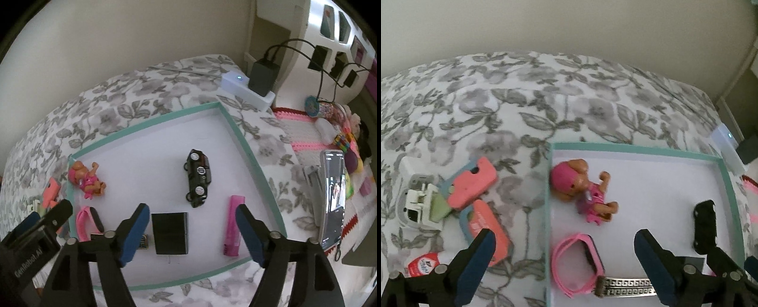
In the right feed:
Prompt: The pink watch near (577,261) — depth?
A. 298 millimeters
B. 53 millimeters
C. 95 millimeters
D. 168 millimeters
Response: D

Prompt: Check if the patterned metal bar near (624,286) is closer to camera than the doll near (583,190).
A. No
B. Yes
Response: B

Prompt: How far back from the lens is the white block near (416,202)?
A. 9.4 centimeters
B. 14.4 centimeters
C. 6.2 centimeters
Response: B

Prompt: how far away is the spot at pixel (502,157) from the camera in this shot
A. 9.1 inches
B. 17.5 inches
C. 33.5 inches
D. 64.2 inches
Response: A

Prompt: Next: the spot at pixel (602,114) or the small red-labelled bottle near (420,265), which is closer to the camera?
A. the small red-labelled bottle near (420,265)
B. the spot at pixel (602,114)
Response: A

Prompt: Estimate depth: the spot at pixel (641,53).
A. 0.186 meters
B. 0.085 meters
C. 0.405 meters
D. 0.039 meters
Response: C

